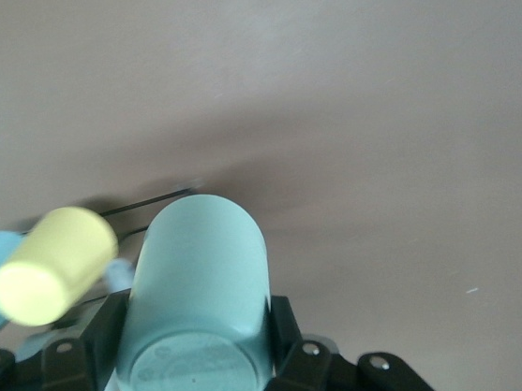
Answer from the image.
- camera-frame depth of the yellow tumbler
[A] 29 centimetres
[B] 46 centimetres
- [A]
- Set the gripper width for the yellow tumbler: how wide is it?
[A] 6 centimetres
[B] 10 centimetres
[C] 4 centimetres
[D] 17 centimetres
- [A]
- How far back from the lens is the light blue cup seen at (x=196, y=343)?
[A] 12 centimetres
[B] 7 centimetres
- [A]
